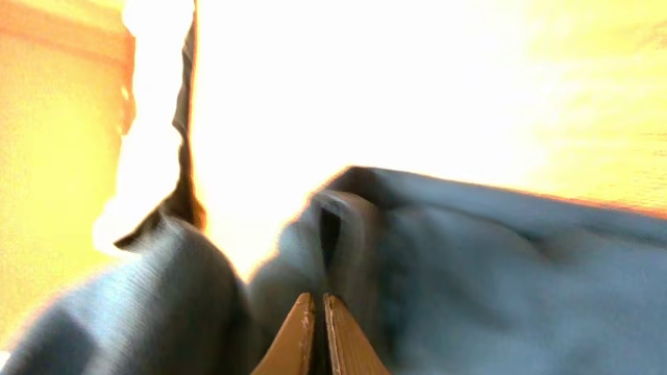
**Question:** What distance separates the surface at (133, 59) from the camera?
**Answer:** 80.4 cm.

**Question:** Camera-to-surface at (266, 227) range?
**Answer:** 36.6 cm.

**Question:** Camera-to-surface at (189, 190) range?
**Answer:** 51.3 cm.

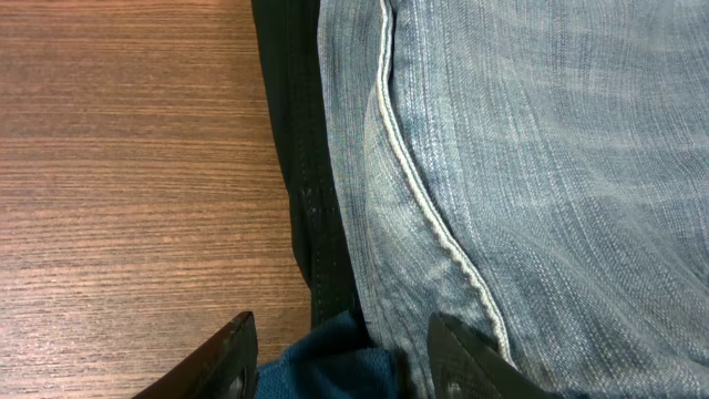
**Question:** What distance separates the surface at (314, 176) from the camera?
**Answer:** 14.6 cm.

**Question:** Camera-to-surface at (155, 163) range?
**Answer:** 17.4 cm.

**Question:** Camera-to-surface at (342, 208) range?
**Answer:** 13.5 cm.

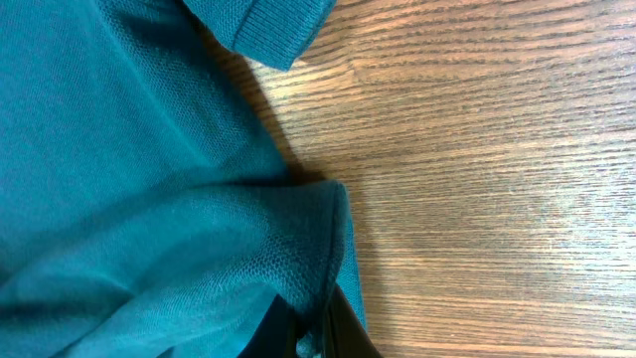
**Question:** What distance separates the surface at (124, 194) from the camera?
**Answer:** 16.3 cm.

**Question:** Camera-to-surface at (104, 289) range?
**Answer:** 18.9 cm.

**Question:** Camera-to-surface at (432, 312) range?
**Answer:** 14.6 cm.

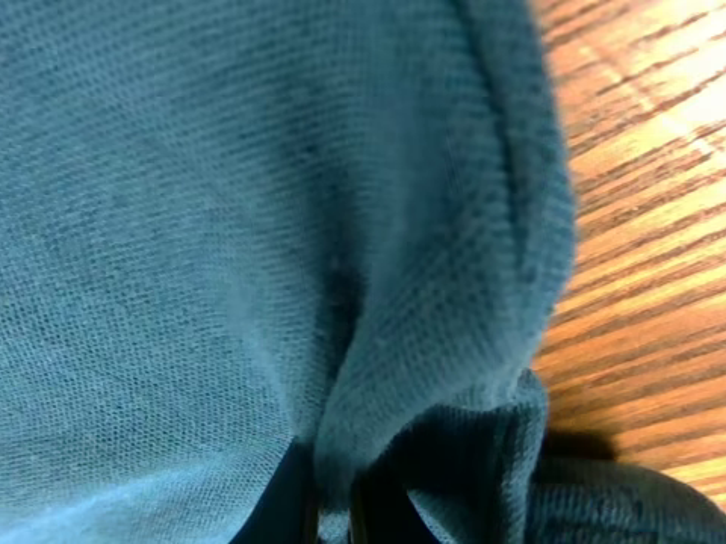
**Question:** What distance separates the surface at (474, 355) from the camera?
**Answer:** 6.7 cm.

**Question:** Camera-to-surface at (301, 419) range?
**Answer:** 8.7 cm.

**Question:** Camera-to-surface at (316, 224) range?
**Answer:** 6.9 cm.

